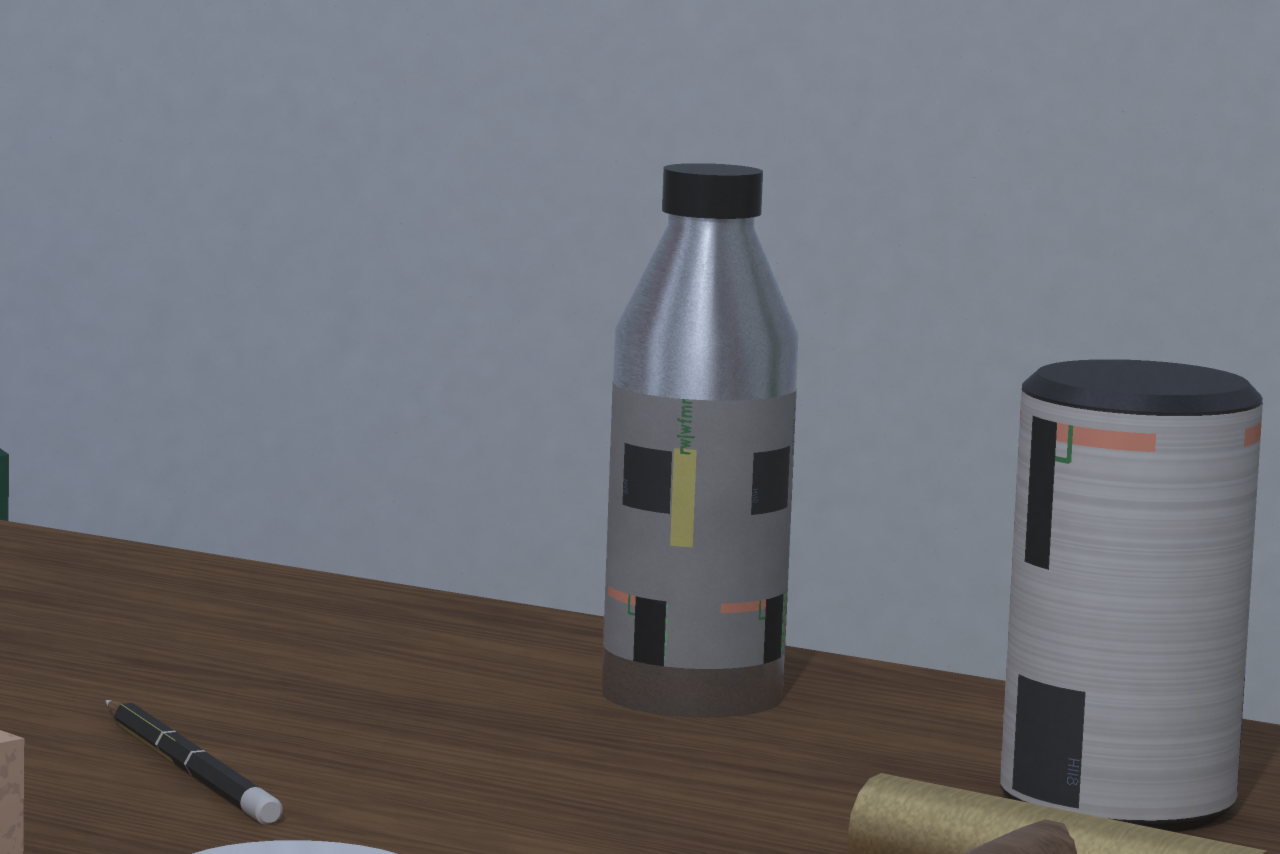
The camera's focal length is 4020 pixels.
The can at [1131, 590] and pixel [1205, 288] differ in depth, and the closer of them is the can at [1131, 590].
Pixel [1245, 520] and pixel [85, 587] differ in depth, and the closer of them is pixel [1245, 520].
The bottle at [701, 462] and pixel [1013, 840] differ in depth, and the closer of them is pixel [1013, 840].
In this photo, of the pencil at [197, 762] and pixel [1153, 114], the one closer to the camera is the pencil at [197, 762].
